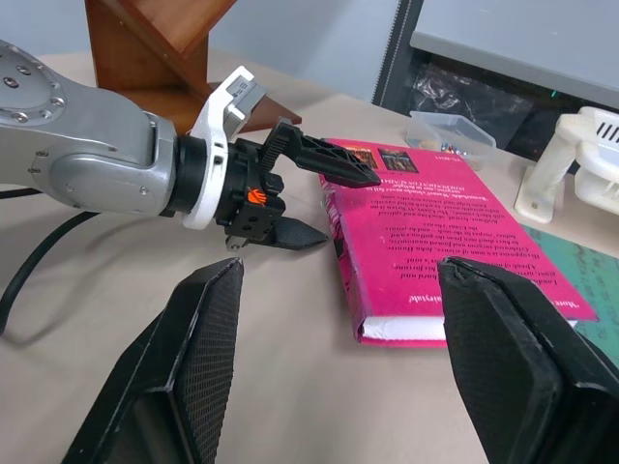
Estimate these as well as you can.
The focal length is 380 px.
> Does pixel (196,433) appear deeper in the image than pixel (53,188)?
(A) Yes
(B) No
(B) No
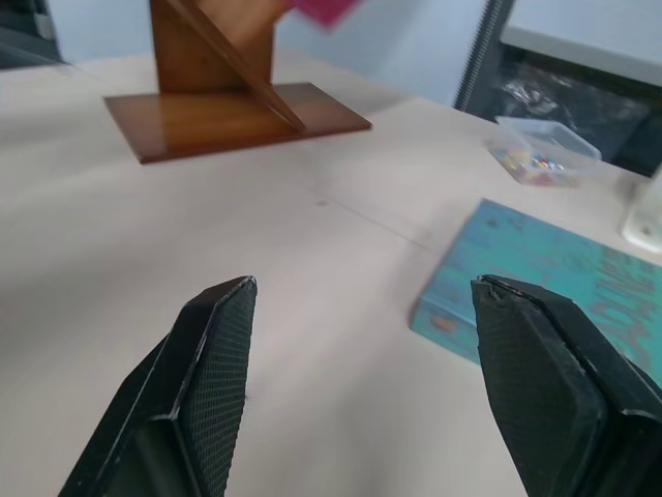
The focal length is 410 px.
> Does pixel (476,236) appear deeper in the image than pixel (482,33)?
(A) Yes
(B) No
(B) No
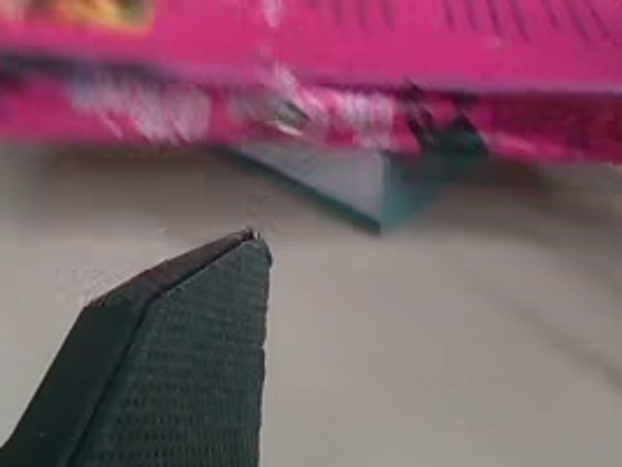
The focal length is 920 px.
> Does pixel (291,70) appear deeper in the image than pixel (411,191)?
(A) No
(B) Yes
(A) No
